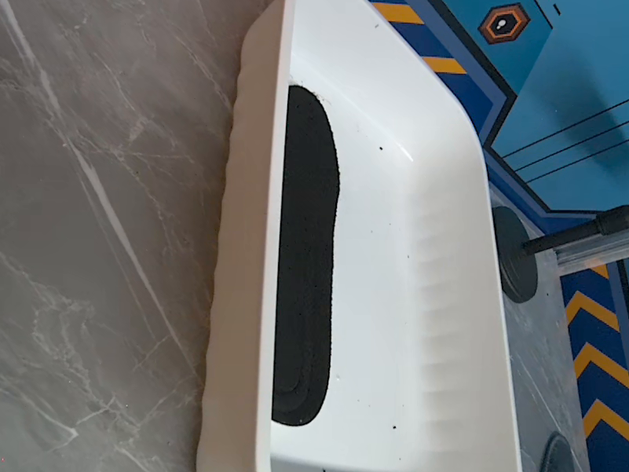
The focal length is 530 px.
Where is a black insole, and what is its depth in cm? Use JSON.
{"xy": [311, 168], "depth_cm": 37.8}
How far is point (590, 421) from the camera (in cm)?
77.7
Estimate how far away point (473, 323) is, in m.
0.421
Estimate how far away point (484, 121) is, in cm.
62.8
